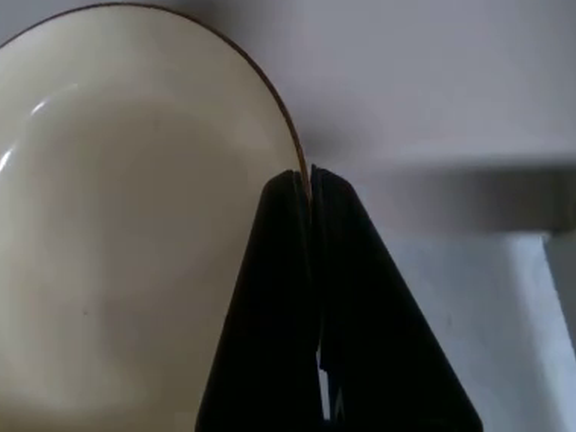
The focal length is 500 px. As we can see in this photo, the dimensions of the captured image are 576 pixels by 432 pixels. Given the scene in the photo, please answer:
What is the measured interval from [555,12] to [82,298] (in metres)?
0.234

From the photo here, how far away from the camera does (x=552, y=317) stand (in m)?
0.578

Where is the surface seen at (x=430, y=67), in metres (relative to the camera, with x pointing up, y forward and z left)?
(0.070, 0.235, -0.067)

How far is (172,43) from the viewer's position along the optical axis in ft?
0.478

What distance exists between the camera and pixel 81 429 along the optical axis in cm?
14.9

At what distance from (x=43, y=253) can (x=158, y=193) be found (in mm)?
44

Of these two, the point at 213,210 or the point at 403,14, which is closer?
the point at 213,210

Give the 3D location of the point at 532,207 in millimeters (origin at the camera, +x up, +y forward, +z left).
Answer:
(8, 456, -220)

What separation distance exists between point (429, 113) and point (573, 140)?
6.2cm

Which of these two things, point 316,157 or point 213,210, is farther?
point 316,157

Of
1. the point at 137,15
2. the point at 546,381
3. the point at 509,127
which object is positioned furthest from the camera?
the point at 546,381

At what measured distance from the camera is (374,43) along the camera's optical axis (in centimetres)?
24.1

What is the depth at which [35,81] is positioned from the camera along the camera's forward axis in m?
0.159

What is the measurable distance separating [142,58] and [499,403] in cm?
58.1

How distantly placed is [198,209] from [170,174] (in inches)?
0.57

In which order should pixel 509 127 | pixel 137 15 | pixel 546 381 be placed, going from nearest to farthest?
pixel 137 15, pixel 509 127, pixel 546 381

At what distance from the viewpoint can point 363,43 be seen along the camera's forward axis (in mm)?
241

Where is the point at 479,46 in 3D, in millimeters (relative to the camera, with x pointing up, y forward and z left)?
(79, 232, -89)

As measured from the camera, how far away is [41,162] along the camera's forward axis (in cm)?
16.3

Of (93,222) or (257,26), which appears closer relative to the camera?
(93,222)

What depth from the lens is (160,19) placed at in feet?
0.464

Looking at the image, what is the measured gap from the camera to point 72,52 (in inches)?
6.07

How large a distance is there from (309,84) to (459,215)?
0.276 m
